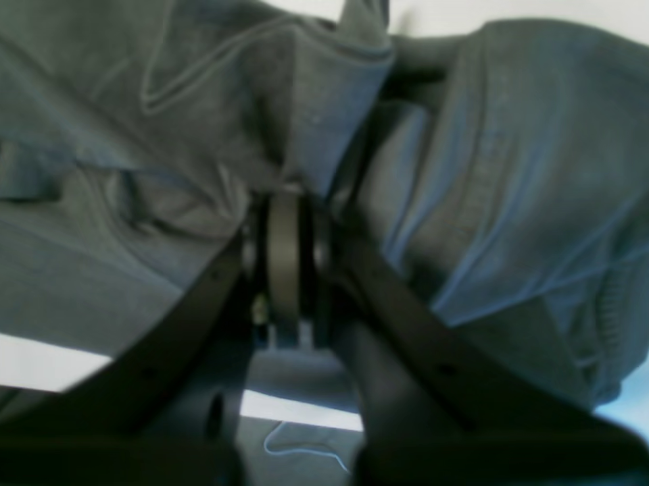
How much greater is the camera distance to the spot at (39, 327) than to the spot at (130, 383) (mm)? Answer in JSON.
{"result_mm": 84}
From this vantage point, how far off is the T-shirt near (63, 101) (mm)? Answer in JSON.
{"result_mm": 114}
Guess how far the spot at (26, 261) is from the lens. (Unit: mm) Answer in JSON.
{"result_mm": 133}
